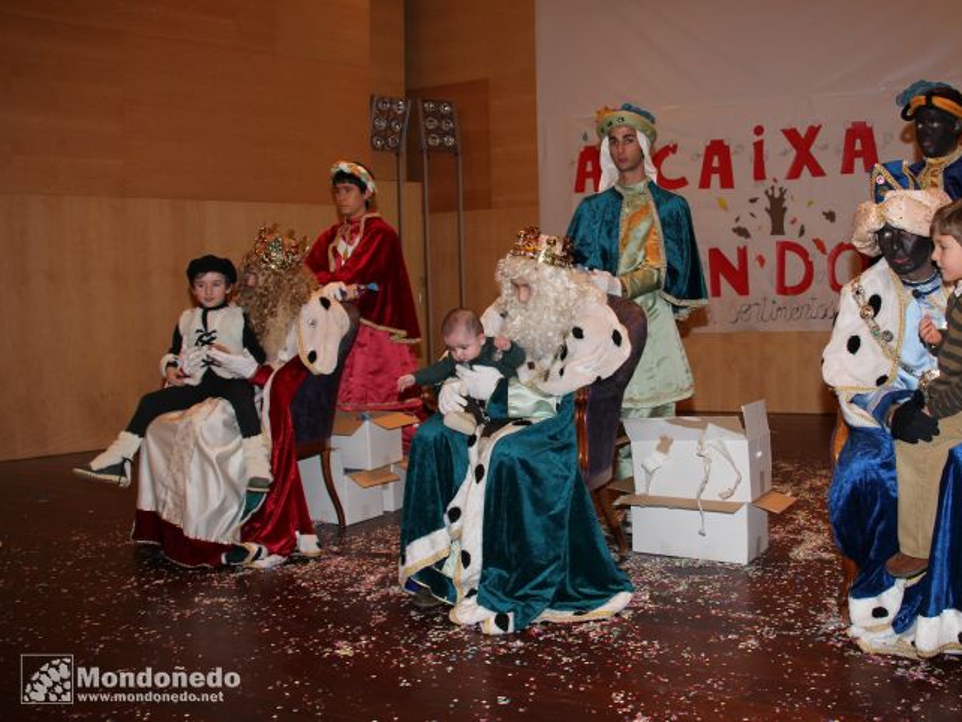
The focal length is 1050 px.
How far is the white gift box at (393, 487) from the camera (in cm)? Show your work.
Edge pixels: (396, 462), (390, 512)
True span ≈ 25.8 cm
Span in the image = √((396 − 390)² + (512 − 462)²) = 50 px
Distance from the camera = focal length × true span ÷ span in the image = 1050 × 25.8 ÷ 50 = 541.8 cm
